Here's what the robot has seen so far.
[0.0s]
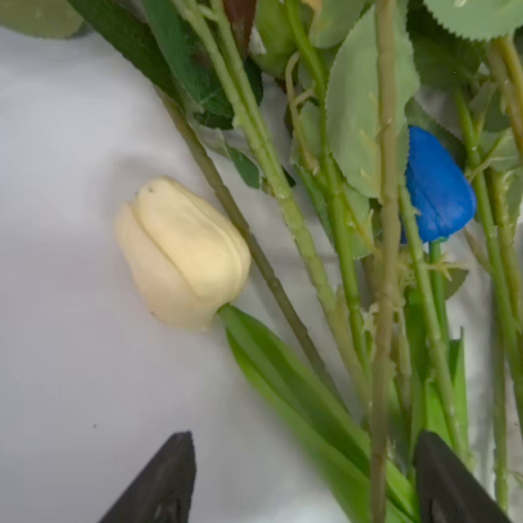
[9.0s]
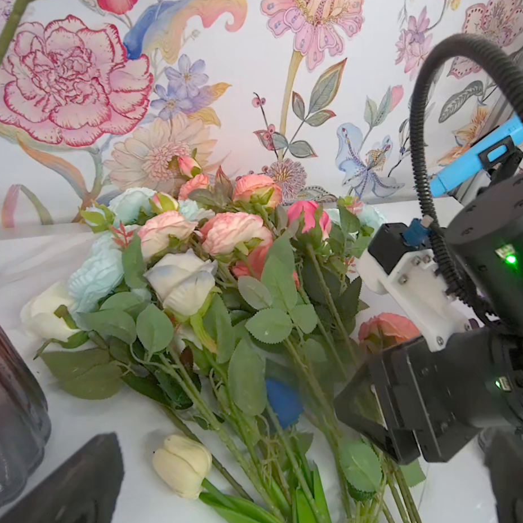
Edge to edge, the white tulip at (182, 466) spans 43 millimetres.
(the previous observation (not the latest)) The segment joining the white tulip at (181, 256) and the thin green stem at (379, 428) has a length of 65 millimetres.
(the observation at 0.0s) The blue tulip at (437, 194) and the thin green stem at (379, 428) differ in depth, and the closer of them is the thin green stem.
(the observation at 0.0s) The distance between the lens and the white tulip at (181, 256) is 100 millimetres.
